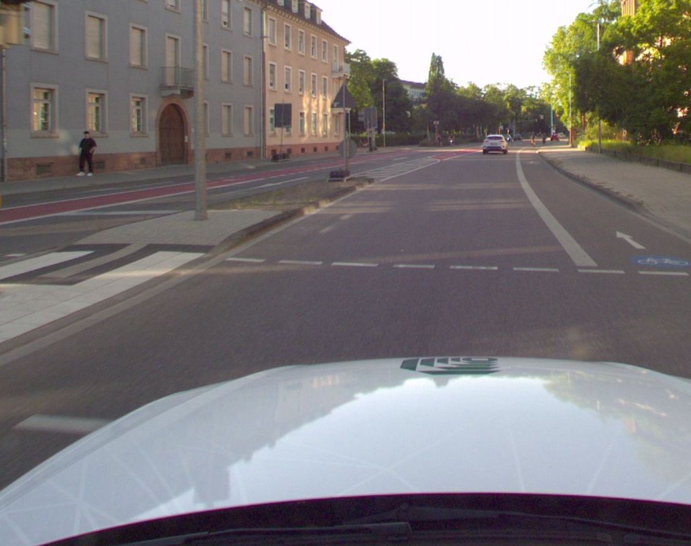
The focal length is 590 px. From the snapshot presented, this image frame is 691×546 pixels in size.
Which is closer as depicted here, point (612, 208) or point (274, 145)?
point (612, 208)

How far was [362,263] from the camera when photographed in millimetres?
7202

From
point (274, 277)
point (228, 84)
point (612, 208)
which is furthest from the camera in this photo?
point (228, 84)

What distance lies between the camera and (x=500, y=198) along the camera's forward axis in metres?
13.9

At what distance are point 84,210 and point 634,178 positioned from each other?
1507cm

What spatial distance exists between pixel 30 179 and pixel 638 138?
25326mm

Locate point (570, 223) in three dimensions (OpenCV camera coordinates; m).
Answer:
(3.92, -0.77, 9.93)

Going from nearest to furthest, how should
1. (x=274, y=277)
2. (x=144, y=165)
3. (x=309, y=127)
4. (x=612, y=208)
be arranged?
(x=274, y=277) < (x=612, y=208) < (x=144, y=165) < (x=309, y=127)

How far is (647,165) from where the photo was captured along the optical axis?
22.8 m

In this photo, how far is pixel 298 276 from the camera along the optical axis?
266 inches

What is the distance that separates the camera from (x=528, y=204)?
1269 centimetres

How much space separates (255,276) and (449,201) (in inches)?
290

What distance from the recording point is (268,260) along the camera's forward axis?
299 inches

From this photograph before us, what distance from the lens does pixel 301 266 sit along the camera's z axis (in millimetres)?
7114

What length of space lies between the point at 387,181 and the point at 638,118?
14202 mm

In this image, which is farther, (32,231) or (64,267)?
(32,231)

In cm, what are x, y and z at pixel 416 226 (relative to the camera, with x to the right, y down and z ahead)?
(119, -74, 978)

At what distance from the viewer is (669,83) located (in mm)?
26285

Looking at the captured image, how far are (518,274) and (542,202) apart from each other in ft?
24.1

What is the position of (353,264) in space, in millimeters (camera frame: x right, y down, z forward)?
(127, -115, 7199)

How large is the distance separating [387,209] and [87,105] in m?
20.6

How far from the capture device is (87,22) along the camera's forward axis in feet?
87.4

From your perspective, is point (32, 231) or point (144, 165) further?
point (144, 165)
